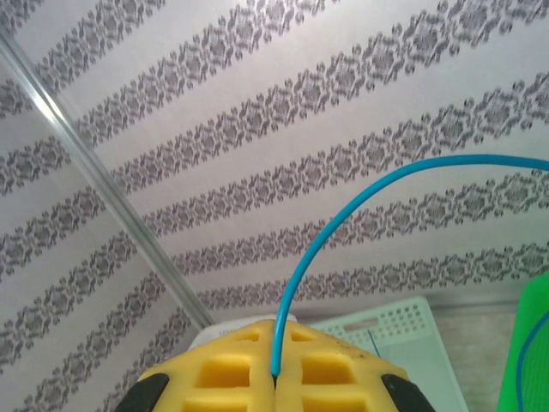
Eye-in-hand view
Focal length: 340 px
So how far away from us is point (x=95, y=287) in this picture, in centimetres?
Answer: 77 centimetres
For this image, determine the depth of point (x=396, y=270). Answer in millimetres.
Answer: 674 millimetres
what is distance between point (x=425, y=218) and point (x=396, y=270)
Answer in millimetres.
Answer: 135 millimetres
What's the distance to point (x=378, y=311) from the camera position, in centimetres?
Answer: 61 centimetres
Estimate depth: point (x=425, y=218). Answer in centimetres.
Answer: 60 centimetres
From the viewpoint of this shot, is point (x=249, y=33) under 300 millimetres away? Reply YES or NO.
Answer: NO
